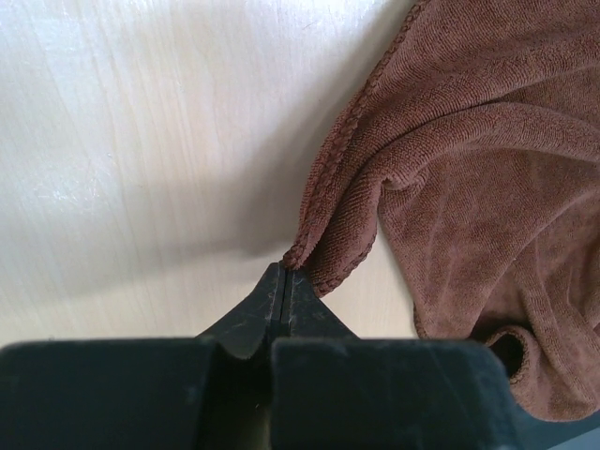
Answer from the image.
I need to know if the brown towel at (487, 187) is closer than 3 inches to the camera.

no

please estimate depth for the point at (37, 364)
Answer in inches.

1.3 inches

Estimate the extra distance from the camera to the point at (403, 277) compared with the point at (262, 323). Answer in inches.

4.6 inches

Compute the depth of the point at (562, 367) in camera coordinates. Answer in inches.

9.1 inches

